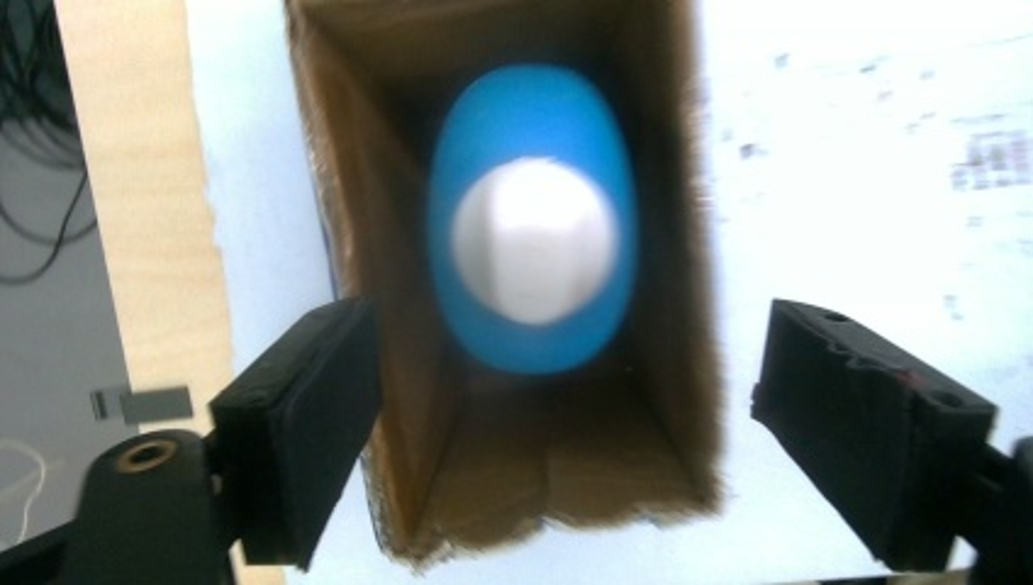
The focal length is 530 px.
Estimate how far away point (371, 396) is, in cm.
9.6
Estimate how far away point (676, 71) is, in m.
0.137
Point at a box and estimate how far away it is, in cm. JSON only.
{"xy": [393, 69], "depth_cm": 18.6}
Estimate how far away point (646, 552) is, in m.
0.320
